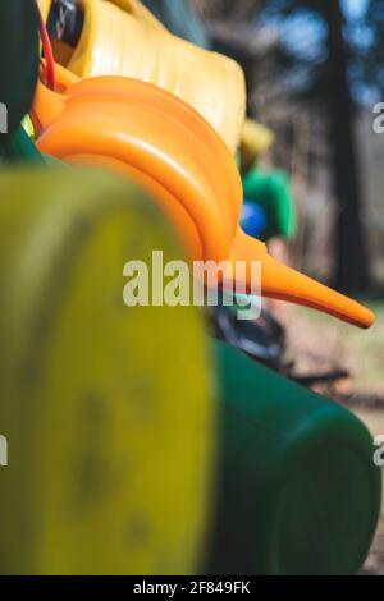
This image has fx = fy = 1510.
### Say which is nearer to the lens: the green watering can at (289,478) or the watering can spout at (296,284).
The green watering can

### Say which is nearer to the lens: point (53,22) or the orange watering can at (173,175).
The orange watering can at (173,175)

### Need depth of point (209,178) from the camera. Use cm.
About 113.0 centimeters

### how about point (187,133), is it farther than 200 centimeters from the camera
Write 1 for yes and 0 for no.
0

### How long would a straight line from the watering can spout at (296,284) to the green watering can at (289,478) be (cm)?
About 26.4 centimeters

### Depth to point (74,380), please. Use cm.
About 77.4 centimeters

